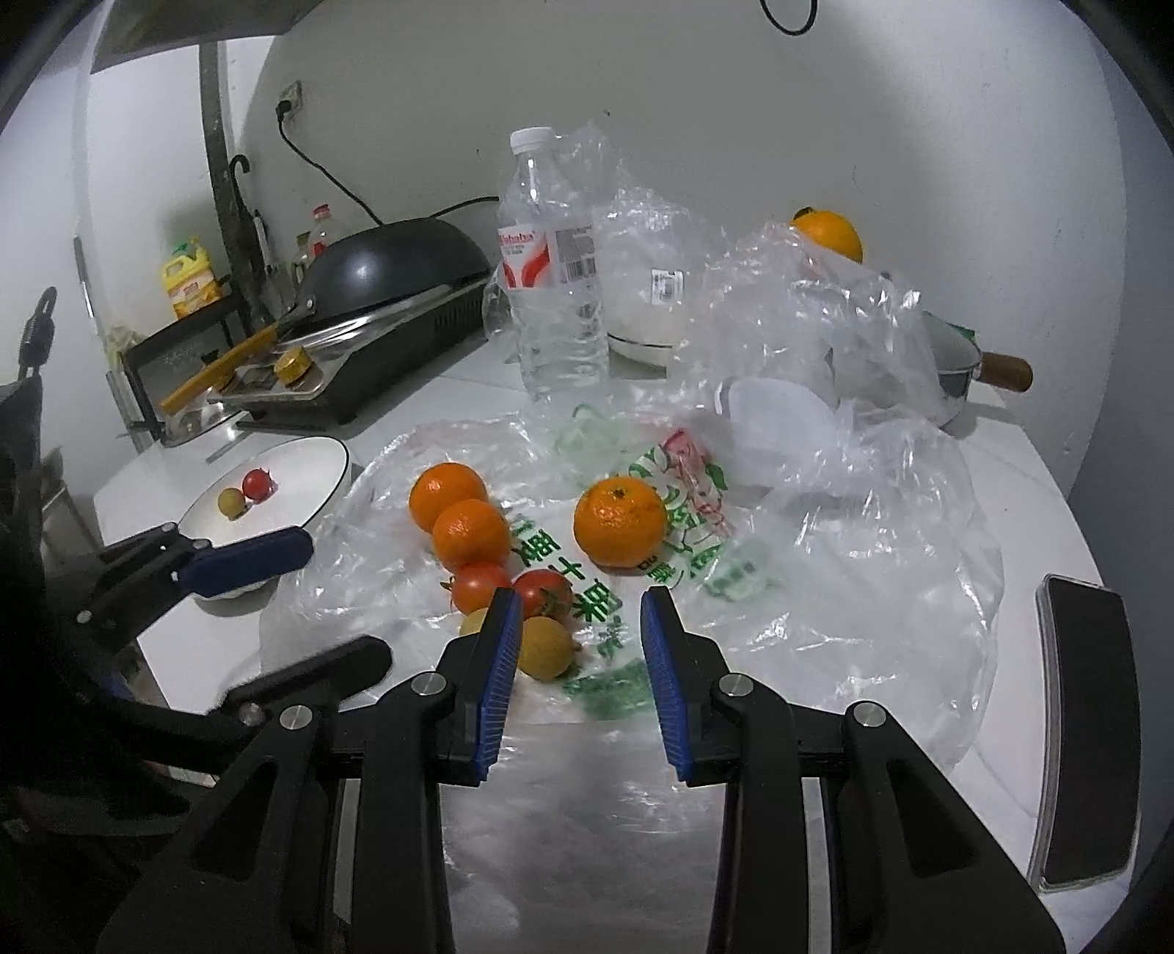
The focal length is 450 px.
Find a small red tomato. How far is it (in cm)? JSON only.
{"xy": [475, 584], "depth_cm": 19.5}
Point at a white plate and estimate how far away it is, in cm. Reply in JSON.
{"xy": [307, 468], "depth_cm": 33.0}
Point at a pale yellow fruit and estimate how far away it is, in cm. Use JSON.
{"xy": [548, 647], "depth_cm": 16.4}
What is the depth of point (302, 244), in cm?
73.6
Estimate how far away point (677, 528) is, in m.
0.23
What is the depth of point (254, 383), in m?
0.42
